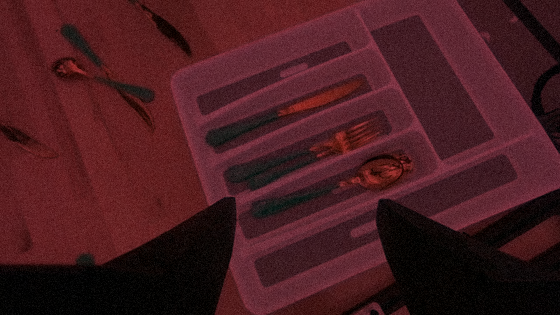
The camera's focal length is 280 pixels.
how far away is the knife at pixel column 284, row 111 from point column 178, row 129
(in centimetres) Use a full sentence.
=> In the real scene, point column 178, row 129 and the knife at pixel column 284, row 111 are separated by 14.8 cm, point to point.
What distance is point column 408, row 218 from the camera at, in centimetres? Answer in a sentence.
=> The camera's distance to point column 408, row 218 comes out to 8.6 cm.
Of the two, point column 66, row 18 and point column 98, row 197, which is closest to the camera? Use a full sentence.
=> The nearer to the camera, of point column 66, row 18 and point column 98, row 197, is point column 98, row 197.
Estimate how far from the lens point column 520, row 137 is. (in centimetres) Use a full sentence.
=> The distance from the camera to point column 520, row 137 is 33.4 cm.
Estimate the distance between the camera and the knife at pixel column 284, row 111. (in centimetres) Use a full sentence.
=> The picture puts the knife at pixel column 284, row 111 at a depth of 38.5 cm.
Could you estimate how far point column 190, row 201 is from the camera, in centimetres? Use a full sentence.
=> The camera sees point column 190, row 201 at a depth of 36.6 cm.
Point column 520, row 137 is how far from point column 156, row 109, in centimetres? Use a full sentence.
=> The direct distance between point column 156, row 109 and point column 520, row 137 works out to 46.8 cm.
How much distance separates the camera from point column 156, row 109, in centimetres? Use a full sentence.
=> The camera is separated from point column 156, row 109 by 39.9 cm.
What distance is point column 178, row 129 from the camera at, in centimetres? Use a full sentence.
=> From where the picture was taken, point column 178, row 129 is about 39.1 cm away.
